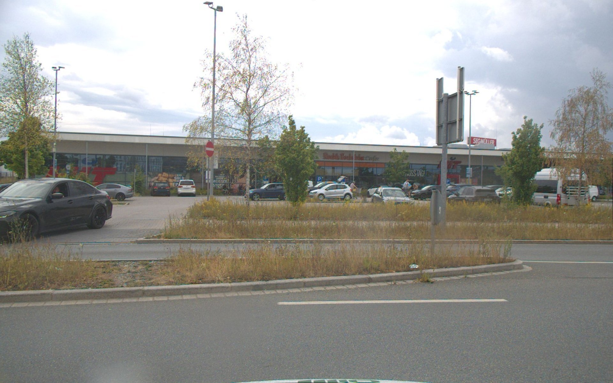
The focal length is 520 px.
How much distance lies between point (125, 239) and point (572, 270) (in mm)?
10275

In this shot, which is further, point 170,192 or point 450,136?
point 170,192

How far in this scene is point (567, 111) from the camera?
23210 millimetres

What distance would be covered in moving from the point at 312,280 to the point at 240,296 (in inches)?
42.1

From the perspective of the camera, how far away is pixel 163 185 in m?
53.4

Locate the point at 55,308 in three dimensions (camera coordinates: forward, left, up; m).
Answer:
(5.97, 2.97, -1.32)

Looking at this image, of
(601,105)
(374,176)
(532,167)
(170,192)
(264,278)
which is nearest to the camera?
(264,278)

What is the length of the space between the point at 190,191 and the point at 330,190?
54.5 ft

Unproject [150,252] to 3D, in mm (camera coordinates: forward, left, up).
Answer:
(10805, 3368, -1286)

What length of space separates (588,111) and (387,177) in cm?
4333

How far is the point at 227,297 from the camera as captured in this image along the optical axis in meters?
6.57

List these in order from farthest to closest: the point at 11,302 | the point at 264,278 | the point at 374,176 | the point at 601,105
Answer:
the point at 374,176 > the point at 601,105 > the point at 264,278 > the point at 11,302

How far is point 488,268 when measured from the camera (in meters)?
8.83

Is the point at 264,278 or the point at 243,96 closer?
the point at 264,278

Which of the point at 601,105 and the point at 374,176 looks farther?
the point at 374,176

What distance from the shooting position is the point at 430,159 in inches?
2944

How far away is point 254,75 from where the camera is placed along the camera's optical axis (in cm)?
2122

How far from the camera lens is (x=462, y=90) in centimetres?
1494

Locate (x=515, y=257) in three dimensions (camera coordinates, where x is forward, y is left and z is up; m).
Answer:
(11.06, -4.37, -1.40)

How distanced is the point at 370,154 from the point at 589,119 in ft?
163

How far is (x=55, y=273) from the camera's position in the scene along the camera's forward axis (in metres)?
7.07

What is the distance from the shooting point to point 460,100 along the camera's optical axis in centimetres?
1497

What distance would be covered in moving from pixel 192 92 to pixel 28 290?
1558cm
